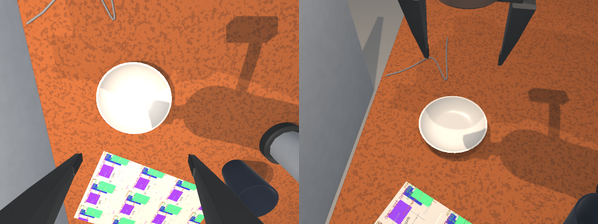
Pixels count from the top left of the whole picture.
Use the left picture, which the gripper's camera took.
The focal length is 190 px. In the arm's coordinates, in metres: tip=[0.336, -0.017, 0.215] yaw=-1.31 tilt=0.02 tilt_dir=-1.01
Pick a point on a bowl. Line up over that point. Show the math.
Bowl: pixel (133, 98)
Going straight down, the gripper lands at: (139, 98)
Error right in the picture ~ -0.010 m
Error up in the picture ~ 0.001 m
Picture right, in the arm's axes = (cos(yaw), sin(yaw)) = (cos(-1.31), sin(-1.31)) = (0.258, -0.966)
Picture up, in the arm's axes = (-sin(yaw), cos(yaw)) = (0.966, 0.258)
Move = error right * picture right + error up * picture up = -0.010 * (0.258, -0.966) + 0.001 * (0.966, 0.258) = (-0.002, 0.010) m
Target = tip + move = (0.336, -0.017) + (-0.002, 0.010) = (0.334, -0.007) m
Length of the move = sqrt((-0.002)**2 + 0.010**2) = 0.010 m
Lined up already (within 0.02 m)? 0.010 < 0.02, so yes
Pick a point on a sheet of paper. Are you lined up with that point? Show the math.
Sheet of paper: pixel (137, 195)
Going straight down, the gripper lands at: (139, 98)
Error right in the picture ~ -0.005 m
Error up in the picture ~ -0.239 m
Picture right, in the arm's axes = (cos(yaw), sin(yaw)) = (cos(-1.31), sin(-1.31)) = (0.258, -0.966)
Picture up, in the arm's axes = (-sin(yaw), cos(yaw)) = (0.966, 0.258)
Move = error right * picture right + error up * picture up = -0.005 * (0.258, -0.966) + (-0.239) * (0.966, 0.258) = (-0.232, -0.057) m
Target = tip + move = (0.336, -0.017) + (-0.232, -0.057) = (0.104, -0.074) m
Length of the move = sqrt((-0.232)**2 + (-0.057)**2) = 0.239 m
Lined up (within 0.02 m)? 0.239 >= 0.02, so no
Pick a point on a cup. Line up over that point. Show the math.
Cup: pixel (246, 180)
Going straight down, the gripper lands at: (139, 98)
Error right in the picture ~ 0.193 m
Error up in the picture ~ -0.132 m
Picture right, in the arm's axes = (cos(yaw), sin(yaw)) = (cos(-1.31), sin(-1.31)) = (0.258, -0.966)
Picture up, in the arm's axes = (-sin(yaw), cos(yaw)) = (0.966, 0.258)
Move = error right * picture right + error up * picture up = 0.193 * (0.258, -0.966) + (-0.132) * (0.966, 0.258) = (-0.078, -0.220) m
Target = tip + move = (0.336, -0.017) + (-0.078, -0.220) = (0.258, -0.237) m
Length of the move = sqrt((-0.078)**2 + (-0.220)**2) = 0.233 m
Lined up already (within 0.02 m)? 0.233 >= 0.02, so no
